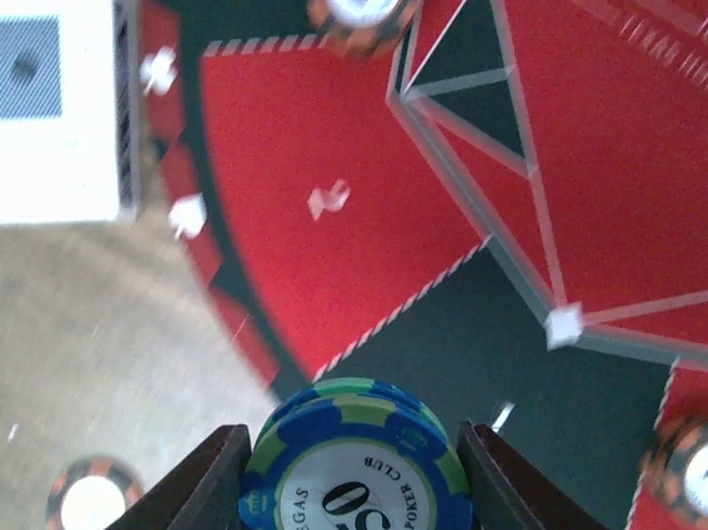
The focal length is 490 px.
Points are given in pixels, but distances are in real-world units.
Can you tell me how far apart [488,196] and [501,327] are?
0.170 ft

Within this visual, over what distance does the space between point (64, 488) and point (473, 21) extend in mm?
252

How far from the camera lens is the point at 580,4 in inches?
7.55

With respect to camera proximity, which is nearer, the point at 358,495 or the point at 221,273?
the point at 358,495

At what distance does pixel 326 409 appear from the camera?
7.9cm

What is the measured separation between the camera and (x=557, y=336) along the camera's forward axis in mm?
191

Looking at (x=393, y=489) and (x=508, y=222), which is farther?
(x=508, y=222)

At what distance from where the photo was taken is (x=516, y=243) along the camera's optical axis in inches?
7.56

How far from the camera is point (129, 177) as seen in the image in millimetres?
189

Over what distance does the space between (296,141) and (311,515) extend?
0.478ft

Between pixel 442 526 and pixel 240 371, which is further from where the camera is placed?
pixel 240 371

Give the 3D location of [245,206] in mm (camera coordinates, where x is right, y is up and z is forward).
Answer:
(-43, 23, 194)

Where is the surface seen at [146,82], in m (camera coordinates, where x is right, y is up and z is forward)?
(-0.083, 0.073, 0.195)

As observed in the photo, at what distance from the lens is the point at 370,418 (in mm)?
79

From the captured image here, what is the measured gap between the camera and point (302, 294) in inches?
7.62

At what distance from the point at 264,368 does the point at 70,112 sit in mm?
121

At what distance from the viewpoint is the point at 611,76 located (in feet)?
0.628

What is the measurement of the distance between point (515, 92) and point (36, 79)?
0.595 feet

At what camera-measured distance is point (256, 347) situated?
0.637 feet

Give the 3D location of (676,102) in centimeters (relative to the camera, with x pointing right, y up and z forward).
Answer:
(12.5, 6.3, 19.1)

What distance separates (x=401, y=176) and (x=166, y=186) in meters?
0.094
